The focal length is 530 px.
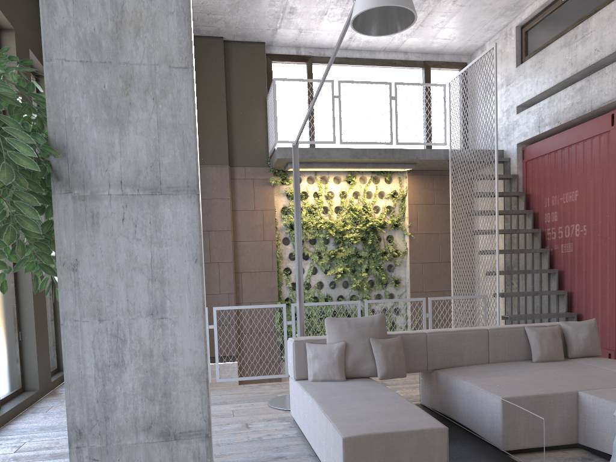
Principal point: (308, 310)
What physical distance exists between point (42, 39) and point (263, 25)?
737 cm

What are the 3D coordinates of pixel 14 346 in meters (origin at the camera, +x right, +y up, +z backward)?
(-3.39, -0.42, -6.08)

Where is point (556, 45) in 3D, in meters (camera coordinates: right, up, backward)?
(3.34, 3.56, -7.09)

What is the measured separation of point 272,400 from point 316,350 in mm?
1415

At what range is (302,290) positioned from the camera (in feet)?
18.2

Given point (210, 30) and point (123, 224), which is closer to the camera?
point (123, 224)

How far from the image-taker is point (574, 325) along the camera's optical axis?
505 cm

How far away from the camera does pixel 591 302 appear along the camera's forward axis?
22.4 ft

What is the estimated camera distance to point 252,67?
847 cm

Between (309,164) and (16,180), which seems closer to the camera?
(16,180)

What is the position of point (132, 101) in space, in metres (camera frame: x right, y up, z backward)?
(-0.50, 0.60, -1.50)

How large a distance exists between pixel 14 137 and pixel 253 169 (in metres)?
7.41

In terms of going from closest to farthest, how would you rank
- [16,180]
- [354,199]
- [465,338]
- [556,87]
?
[16,180], [465,338], [556,87], [354,199]

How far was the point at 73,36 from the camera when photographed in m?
1.46

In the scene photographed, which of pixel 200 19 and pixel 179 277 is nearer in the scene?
pixel 179 277

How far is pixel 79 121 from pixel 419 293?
811 cm

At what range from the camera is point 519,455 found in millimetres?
3823

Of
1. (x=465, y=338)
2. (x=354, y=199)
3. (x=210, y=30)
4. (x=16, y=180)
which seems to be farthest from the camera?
(x=354, y=199)

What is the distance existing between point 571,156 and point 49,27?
7.15 m

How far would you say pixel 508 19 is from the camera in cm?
801

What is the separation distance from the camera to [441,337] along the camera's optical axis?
486 cm

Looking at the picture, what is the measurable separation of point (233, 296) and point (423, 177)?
3.83 meters

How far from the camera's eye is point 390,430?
123 inches
